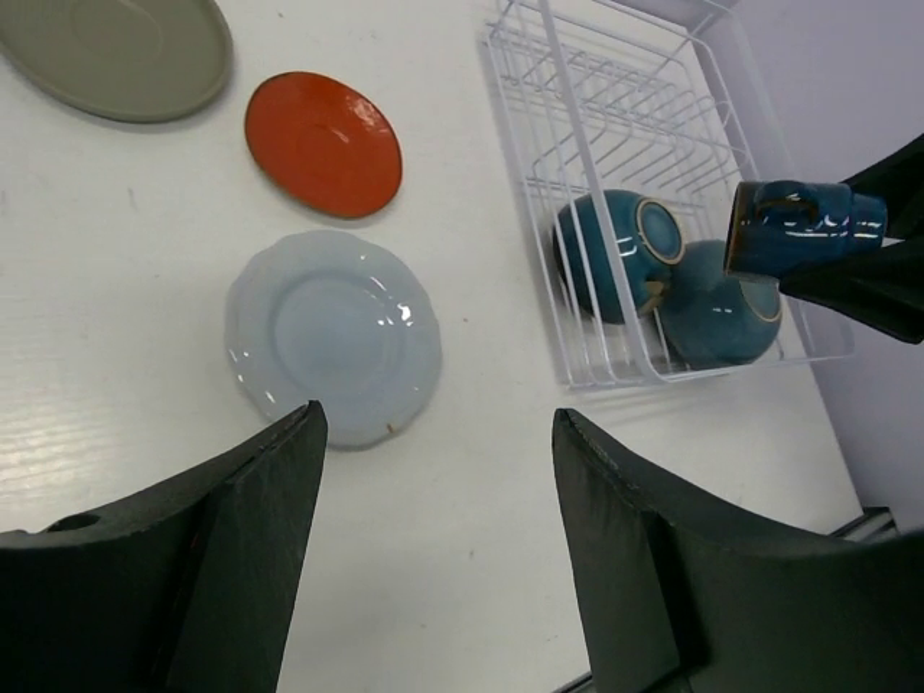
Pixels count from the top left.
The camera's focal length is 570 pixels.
Q: Which is shorter in length in real life, the mug seen at 787,224 or the orange-red glazed plate seen at 319,137?
A: the mug
Q: From the camera's view, does the orange-red glazed plate seen at 319,137 sit to the right or to the left of the mug seen at 787,224?
A: left
